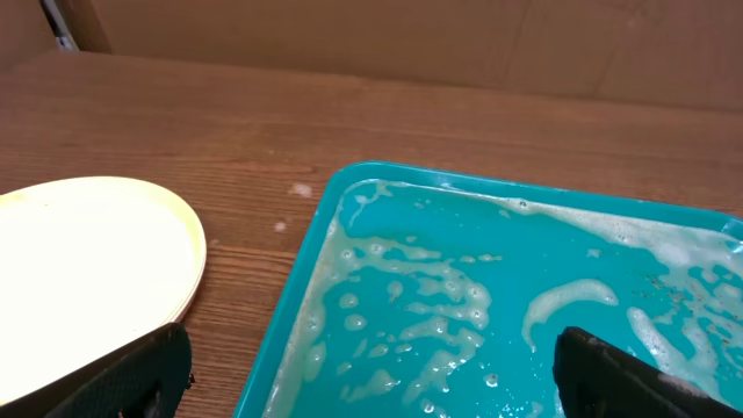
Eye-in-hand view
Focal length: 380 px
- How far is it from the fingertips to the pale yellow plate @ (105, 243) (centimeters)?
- Distance from the claw tips to the pale yellow plate @ (105, 243) is estimated at 28.5 cm.
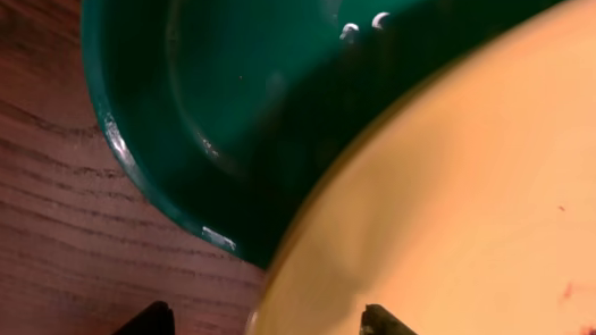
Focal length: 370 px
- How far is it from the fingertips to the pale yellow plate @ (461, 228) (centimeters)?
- Distance from the claw tips to the pale yellow plate @ (461, 228) is estimated at 5.8 cm.
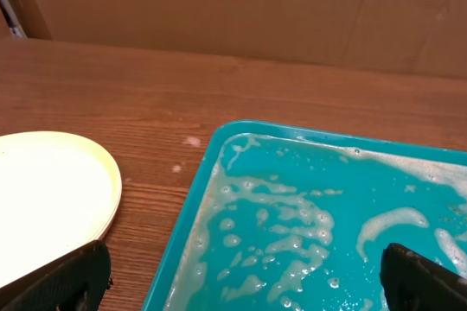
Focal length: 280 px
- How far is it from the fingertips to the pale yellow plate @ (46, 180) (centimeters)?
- Distance from the claw tips to the pale yellow plate @ (46, 180) is estimated at 28.6 cm.
